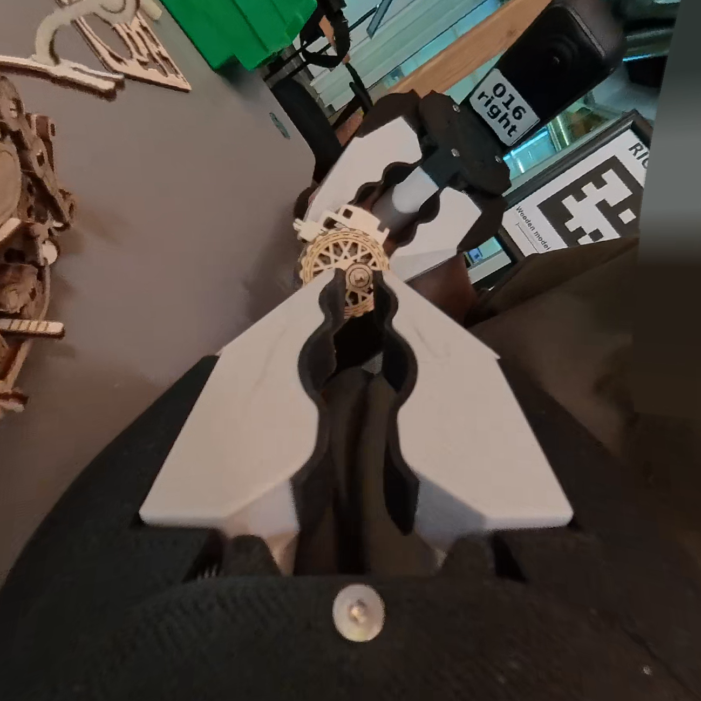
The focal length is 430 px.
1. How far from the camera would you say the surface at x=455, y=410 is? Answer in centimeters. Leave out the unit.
8.3
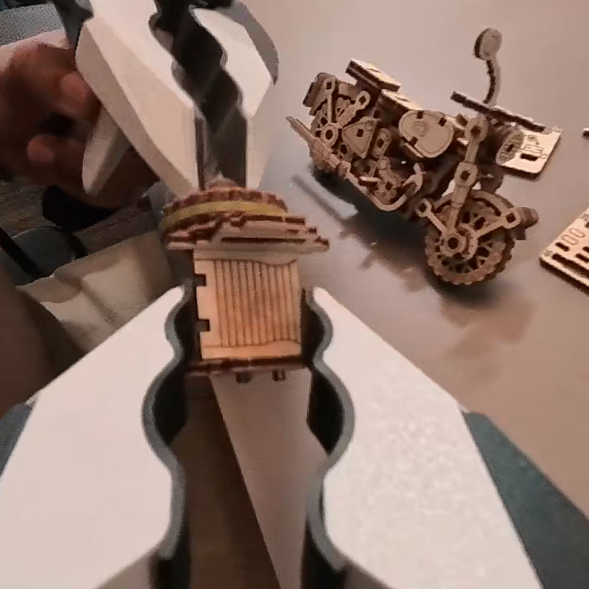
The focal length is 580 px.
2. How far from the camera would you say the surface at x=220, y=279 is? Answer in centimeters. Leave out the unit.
14.2
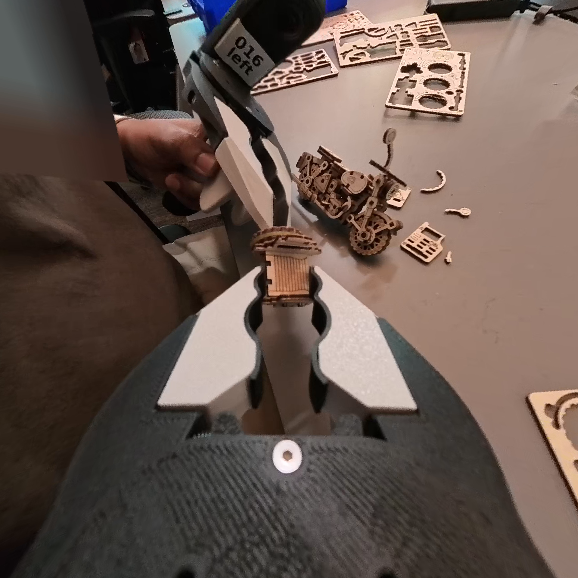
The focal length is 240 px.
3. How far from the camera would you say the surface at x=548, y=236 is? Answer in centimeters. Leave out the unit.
20.6
